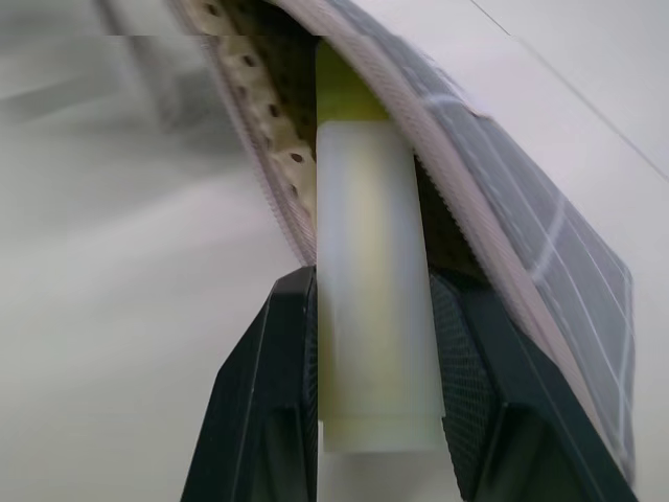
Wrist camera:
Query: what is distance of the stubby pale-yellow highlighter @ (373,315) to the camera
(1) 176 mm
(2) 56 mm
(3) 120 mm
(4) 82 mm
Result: (4)
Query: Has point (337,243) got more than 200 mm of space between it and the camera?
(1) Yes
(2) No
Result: (2)
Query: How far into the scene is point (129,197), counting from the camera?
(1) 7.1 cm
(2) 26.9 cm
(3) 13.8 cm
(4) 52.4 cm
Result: (3)
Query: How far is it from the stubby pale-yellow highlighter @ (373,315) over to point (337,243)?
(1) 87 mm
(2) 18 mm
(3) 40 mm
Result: (2)
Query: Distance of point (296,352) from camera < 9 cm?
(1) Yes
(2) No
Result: (1)
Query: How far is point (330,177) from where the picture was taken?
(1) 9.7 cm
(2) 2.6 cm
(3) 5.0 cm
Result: (1)
